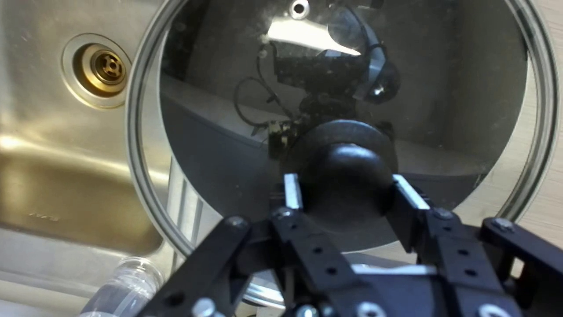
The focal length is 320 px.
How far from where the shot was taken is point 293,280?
0.341 ft

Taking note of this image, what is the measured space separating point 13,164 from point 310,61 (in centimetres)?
60.1

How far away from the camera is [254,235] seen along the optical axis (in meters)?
0.118

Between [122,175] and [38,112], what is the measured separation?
0.183 metres

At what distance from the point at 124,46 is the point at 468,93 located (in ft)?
1.692

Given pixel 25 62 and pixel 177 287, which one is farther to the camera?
pixel 25 62

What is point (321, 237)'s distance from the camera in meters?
0.102

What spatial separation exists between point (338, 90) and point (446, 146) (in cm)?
7.7

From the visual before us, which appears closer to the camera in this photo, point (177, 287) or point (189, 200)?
point (177, 287)

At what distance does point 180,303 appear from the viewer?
0.082 m

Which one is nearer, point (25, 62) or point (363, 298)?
point (363, 298)

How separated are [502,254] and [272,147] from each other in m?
0.128

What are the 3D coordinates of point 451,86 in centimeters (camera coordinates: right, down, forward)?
(10.0, -4.3, 19.1)

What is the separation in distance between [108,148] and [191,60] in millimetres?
485

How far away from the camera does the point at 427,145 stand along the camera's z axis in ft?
0.659

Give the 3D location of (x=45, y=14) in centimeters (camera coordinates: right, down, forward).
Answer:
(-37.2, -22.9, 50.8)

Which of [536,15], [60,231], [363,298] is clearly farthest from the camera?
[60,231]

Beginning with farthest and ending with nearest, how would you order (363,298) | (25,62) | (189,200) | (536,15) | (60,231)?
(25,62) > (60,231) > (189,200) > (536,15) > (363,298)

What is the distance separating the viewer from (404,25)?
179mm

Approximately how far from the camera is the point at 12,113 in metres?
0.575

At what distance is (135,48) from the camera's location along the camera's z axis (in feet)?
1.718

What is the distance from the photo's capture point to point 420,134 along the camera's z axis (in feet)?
0.653

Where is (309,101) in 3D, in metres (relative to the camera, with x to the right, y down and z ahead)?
(0.016, -0.035, 0.192)
